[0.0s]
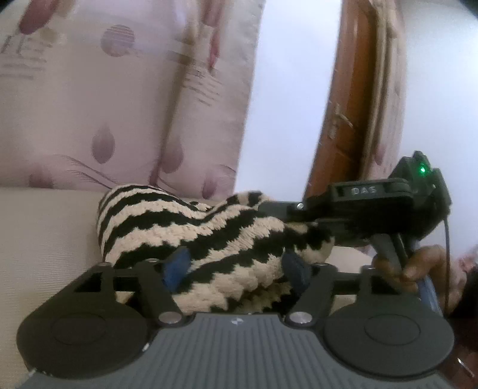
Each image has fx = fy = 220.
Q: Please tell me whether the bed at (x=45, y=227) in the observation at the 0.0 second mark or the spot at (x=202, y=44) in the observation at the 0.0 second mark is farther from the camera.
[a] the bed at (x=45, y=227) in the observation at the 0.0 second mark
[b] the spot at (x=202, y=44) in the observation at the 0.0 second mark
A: b
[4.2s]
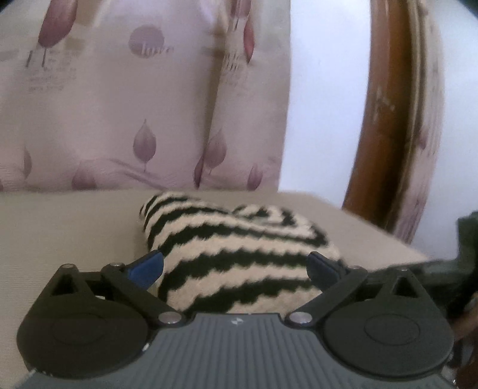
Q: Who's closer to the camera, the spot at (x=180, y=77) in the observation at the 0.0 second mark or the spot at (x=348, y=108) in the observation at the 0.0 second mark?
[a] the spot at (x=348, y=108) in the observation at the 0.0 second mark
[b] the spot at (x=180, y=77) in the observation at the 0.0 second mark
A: b
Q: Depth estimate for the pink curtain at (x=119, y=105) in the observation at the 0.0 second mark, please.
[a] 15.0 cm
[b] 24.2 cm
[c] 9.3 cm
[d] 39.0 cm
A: d
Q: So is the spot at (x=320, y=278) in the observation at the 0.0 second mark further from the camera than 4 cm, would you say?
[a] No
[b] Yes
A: b
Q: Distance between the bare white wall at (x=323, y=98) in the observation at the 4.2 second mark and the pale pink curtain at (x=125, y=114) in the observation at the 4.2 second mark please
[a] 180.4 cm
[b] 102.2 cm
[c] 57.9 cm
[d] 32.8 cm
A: c
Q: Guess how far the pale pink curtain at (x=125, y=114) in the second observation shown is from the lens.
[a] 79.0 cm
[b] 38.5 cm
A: b
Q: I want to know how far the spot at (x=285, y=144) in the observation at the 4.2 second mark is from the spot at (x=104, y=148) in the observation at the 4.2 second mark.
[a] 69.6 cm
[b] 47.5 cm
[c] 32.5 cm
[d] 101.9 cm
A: b
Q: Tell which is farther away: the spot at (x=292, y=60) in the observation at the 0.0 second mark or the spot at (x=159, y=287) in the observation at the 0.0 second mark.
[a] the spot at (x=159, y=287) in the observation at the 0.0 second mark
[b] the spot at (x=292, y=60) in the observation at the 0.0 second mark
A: b
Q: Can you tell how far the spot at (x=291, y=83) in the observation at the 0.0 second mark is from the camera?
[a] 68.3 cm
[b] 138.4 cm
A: a
